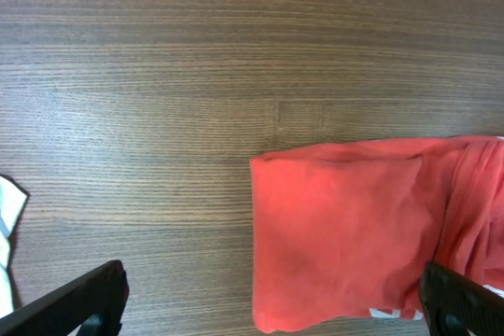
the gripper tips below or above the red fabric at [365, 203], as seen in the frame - below
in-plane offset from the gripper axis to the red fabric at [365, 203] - 0.074 m right and 0.062 m down
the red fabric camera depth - 0.247 m
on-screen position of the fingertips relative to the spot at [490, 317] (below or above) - above
